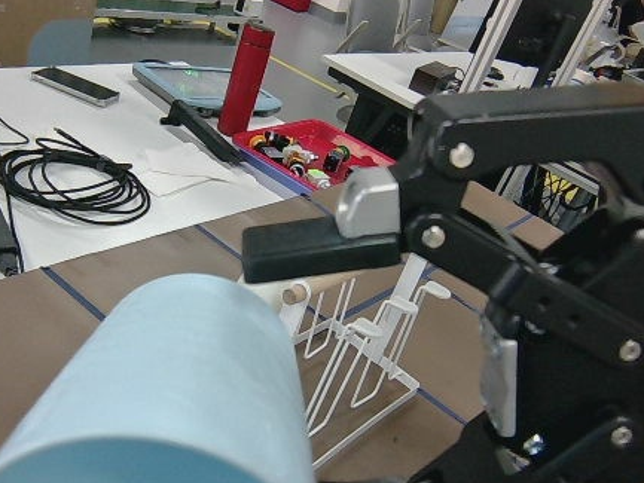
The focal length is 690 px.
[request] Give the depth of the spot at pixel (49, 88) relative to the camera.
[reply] 1.340 m
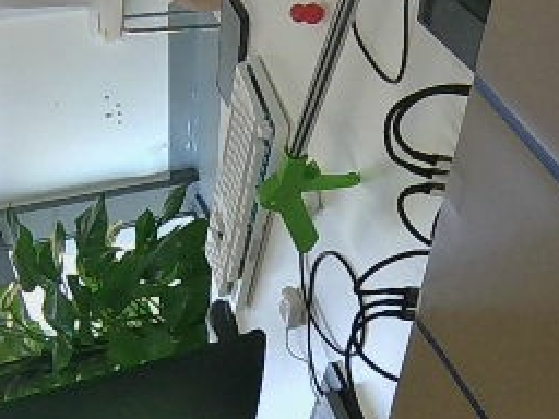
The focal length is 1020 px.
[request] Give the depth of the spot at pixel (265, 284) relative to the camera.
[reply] 1.487 m
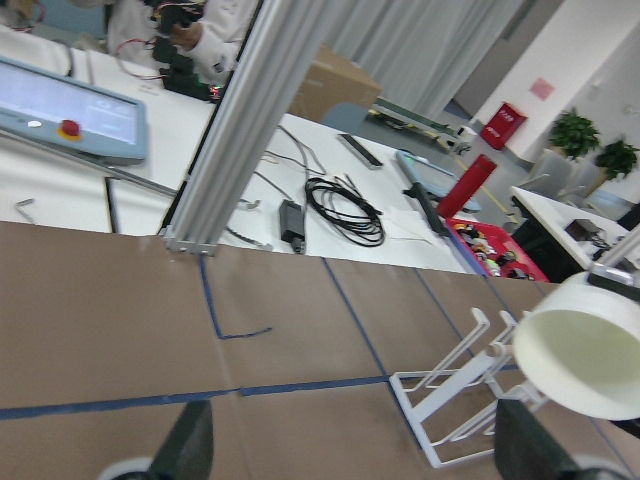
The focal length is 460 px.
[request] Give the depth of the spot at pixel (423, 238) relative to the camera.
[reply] 1.261 m
